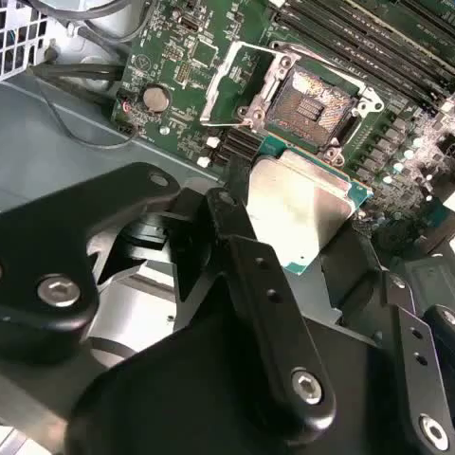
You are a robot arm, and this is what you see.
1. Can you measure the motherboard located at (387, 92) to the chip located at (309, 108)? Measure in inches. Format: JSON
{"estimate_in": 2.4}
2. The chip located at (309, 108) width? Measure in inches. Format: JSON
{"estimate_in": 2.3}
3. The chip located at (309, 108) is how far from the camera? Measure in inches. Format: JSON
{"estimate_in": 11.9}
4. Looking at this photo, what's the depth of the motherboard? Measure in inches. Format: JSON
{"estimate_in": 11.6}
